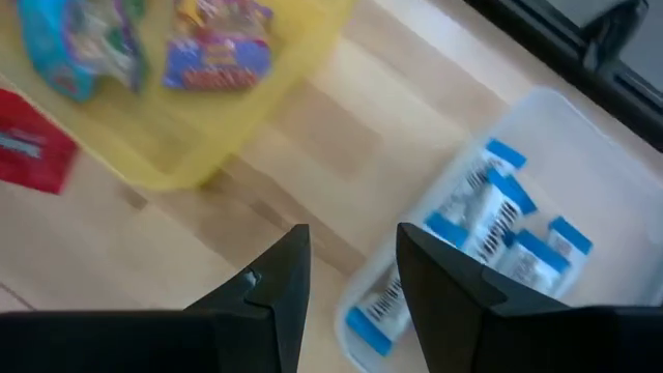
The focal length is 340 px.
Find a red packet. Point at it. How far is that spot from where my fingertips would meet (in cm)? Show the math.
Where the fingertips would meet: pixel (363, 242), depth ≈ 10.9 cm
Red packet: pixel (37, 149), depth ≈ 20.6 cm
Ahead = object depth − fingertip depth = 20.6 − 10.9 = 9.7 cm
Right of the fingertips ≈ -19.0 cm
Down from the fingertips ≈ -4.0 cm
Distance = √(ahead² + right² + down²) = √(9.7² + (-19.0)² + (-4.0)²) = 21.7 cm
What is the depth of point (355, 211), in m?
0.231
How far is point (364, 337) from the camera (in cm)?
20.9
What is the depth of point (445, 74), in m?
0.261
